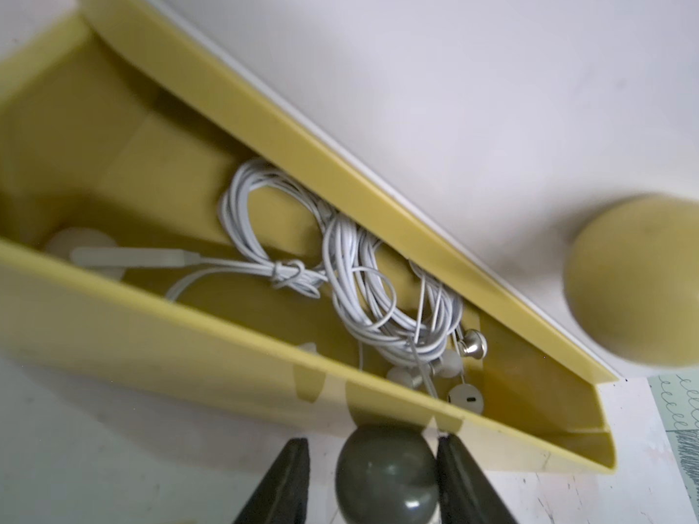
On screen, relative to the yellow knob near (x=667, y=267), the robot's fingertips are lower.
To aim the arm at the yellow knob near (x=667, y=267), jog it 1.7 inches to the right and 2.6 inches up.
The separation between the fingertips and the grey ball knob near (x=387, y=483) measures 0.7 inches.
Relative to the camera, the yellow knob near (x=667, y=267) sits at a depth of 1.9 inches.
